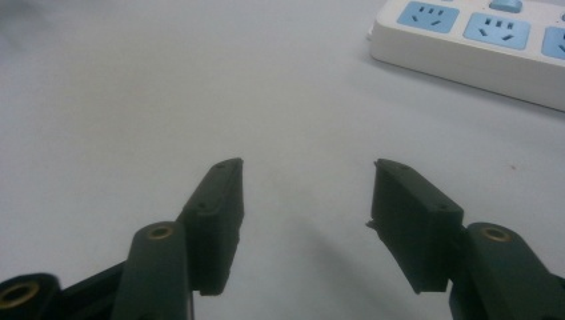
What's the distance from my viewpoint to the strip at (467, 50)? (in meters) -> 0.176 meters
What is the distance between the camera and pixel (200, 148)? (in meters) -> 0.177 meters
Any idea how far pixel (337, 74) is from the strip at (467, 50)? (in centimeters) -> 8.1 centimeters
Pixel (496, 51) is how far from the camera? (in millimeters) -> 169 millimeters
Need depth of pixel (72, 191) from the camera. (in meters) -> 0.164 meters
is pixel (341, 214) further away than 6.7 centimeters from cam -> yes
